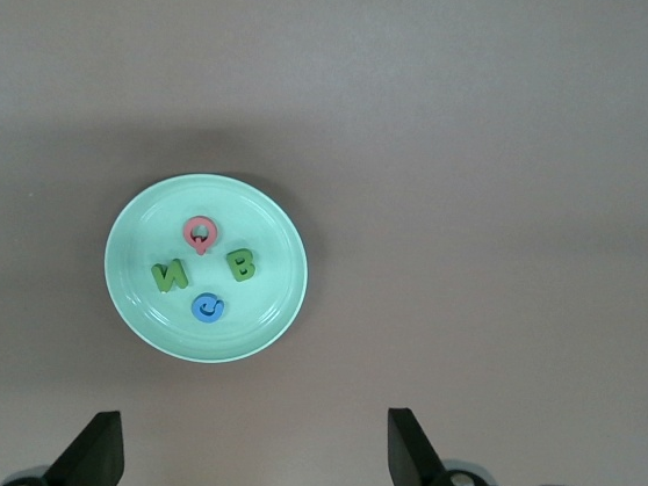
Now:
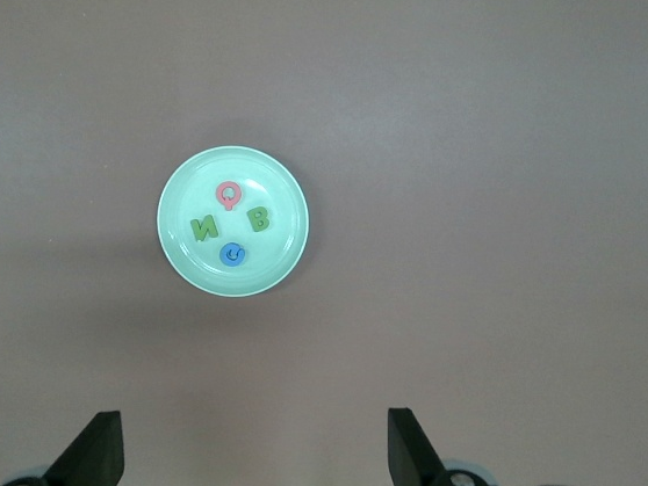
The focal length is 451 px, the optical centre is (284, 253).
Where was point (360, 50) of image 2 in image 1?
[383, 31]
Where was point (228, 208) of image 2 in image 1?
[200, 250]
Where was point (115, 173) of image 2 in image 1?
[44, 204]
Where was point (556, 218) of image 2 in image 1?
[627, 259]
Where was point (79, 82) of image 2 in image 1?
out of view
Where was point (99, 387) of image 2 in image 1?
[53, 456]
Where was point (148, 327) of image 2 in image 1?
[106, 390]
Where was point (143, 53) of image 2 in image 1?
[66, 35]
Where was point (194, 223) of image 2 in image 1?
[156, 269]
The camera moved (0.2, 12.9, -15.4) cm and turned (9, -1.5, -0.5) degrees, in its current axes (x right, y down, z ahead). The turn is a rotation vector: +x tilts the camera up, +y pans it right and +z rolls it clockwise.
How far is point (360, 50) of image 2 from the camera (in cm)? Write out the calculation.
Match in image 1: (383, 31)
Lens distortion: small
Corrected for the turn = (383, 31) rotated by (-9, 1.5, 0.5) degrees = (391, 113)
Parallax in y = 113 − 50 = 63 px
Pixels from centre = 113 − 253 = -140 px
Depth = (focal length × move down − pixels from centre × move ahead) ÷ parallax = (451 × 12.9 − (-140) × (-15.4)) ÷ 63 = (5817.9 − 2156) ÷ 63 = 3661.9 ÷ 63 = 58.1 cm
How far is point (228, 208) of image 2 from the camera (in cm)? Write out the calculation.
Match in image 1: (200, 250)
Lens distortion: small
Corrected for the turn = (200, 250) rotated by (-9, 1.5, 0.5) degrees = (211, 321)
Parallax in y = 321 − 208 = 113 px
Pixels from centre = 321 − 253 = 68 px
Depth = (focal length × move down − pixels from centre × move ahead) ÷ parallax = (451 × 12.9 − 68 × (-15.4)) ÷ 113 = (5817.9 − (-1047.2)) ÷ 113 = 6865.1 ÷ 113 = 60.8 cm
